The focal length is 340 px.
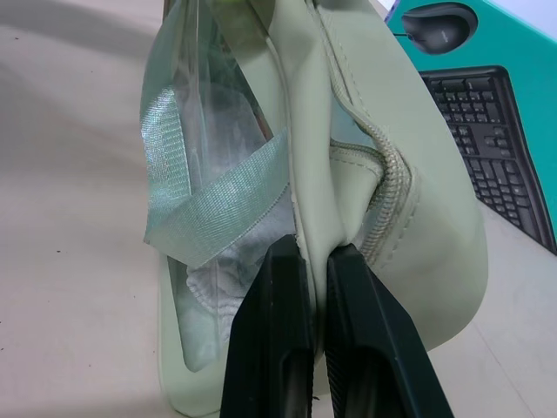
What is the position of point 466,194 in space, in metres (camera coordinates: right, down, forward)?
(0.056, -0.004, 0.100)

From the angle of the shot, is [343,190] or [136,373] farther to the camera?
[136,373]

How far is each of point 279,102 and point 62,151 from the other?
199 millimetres

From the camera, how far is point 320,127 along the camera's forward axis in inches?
3.54

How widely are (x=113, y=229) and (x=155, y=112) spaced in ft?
0.285

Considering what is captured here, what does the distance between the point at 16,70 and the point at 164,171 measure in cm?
20.6

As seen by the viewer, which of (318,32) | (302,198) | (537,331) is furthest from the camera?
(537,331)

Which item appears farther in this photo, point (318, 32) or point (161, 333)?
point (161, 333)

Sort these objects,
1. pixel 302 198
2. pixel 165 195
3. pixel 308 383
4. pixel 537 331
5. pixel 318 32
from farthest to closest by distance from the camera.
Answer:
pixel 537 331 → pixel 165 195 → pixel 318 32 → pixel 302 198 → pixel 308 383

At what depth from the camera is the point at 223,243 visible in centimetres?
11.9

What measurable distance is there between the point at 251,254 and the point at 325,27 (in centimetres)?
8.4

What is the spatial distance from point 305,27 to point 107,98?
239mm

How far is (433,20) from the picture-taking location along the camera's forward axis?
13.26 inches

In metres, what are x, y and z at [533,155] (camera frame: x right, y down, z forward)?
(0.262, -0.054, 0.346)

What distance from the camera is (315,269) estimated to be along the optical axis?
0.250ft

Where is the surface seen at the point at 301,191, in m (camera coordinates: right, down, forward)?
(0.006, -0.004, 0.083)

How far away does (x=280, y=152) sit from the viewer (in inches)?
4.01

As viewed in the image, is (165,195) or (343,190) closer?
(343,190)

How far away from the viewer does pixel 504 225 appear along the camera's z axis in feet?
1.250

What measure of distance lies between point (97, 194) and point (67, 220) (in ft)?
0.089

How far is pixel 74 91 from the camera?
28.0cm

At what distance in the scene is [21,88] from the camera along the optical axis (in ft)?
0.864

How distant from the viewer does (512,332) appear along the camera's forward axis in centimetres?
28.6
